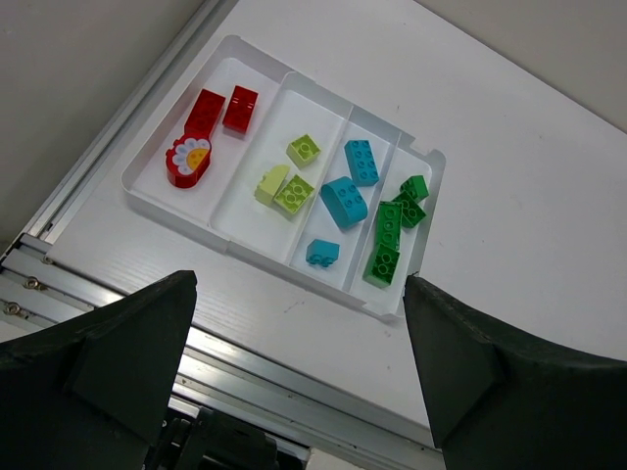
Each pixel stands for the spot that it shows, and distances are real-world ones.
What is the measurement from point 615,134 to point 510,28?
12.48 inches

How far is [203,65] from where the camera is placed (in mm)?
485

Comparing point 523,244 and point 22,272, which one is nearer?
point 22,272

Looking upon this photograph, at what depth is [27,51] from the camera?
0.331 metres

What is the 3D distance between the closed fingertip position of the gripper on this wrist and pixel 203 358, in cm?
31.3

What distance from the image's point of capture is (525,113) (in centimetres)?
71.4

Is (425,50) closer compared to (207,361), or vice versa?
(207,361)

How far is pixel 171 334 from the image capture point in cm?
12.6

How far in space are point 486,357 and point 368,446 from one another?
427mm

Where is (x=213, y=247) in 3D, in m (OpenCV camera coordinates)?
(-0.118, 0.010, 0.452)

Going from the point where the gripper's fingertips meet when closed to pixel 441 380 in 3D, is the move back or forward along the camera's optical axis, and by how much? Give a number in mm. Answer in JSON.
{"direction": "back", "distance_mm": 44}

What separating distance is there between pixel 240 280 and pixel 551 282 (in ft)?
1.572

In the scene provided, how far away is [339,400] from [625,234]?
61.9 centimetres

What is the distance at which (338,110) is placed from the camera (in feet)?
1.835

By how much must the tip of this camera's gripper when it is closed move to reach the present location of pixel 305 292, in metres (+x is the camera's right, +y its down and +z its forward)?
(-0.004, 0.049, 0.320)

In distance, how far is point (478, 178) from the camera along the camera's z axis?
0.620 meters

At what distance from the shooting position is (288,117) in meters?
0.539

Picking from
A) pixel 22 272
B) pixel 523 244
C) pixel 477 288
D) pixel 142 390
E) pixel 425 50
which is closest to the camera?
pixel 142 390

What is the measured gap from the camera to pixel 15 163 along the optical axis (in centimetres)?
37.3

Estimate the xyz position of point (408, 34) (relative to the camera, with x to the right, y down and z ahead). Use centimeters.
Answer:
(16.9, -36.5, 68.3)

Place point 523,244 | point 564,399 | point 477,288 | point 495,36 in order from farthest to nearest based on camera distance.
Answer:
point 495,36, point 523,244, point 477,288, point 564,399

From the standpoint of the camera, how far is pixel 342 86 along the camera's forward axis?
0.595 meters

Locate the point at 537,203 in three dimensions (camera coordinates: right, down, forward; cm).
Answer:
(37.7, -6.0, 64.4)

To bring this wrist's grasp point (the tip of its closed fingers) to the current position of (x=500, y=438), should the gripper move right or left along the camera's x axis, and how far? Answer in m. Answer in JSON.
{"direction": "right", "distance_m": 0.043}

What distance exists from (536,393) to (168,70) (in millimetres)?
582

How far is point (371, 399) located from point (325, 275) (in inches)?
6.18
